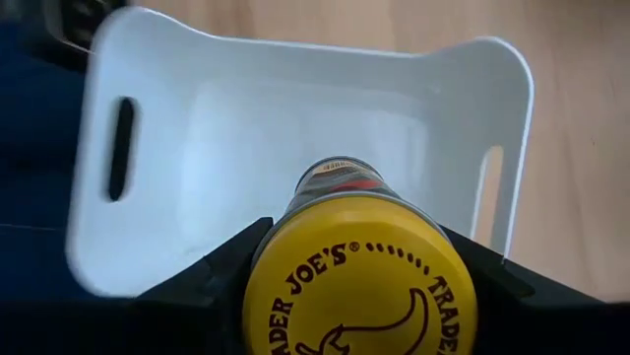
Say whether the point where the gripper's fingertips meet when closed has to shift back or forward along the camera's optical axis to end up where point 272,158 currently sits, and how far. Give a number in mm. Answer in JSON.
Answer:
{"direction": "forward", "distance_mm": 110}

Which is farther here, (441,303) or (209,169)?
(209,169)

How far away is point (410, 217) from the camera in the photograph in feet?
0.227

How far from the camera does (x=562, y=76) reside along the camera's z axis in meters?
0.199

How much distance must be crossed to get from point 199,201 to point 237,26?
0.429 ft

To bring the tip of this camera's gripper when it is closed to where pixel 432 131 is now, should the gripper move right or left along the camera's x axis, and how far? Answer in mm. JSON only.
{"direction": "right", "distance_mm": 66}

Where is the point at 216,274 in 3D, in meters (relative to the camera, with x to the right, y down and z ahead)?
(-0.020, 0.020, 0.065)

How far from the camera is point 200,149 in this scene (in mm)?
223

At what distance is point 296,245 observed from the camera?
6.8 centimetres

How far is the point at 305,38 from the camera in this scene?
0.226 meters

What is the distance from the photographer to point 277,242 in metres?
0.069

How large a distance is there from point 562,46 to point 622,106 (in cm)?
5.1

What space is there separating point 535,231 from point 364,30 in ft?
0.565

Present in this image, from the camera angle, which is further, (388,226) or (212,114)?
(212,114)

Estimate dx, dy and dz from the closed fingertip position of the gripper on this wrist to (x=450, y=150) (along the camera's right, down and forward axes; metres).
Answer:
(0.076, -0.036, 0.092)

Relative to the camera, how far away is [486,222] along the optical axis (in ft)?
0.674

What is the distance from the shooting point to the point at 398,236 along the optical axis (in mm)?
67

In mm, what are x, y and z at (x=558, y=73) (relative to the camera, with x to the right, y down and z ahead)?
(154, -66, 199)

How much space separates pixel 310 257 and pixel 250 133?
0.546ft

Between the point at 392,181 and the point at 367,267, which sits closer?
the point at 367,267

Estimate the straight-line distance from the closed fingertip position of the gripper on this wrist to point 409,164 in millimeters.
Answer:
115

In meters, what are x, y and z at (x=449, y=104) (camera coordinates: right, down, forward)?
(0.082, -0.045, 0.193)

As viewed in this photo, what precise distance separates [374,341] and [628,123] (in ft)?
0.744

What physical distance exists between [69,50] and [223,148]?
10.6 centimetres

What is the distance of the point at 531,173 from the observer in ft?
0.658
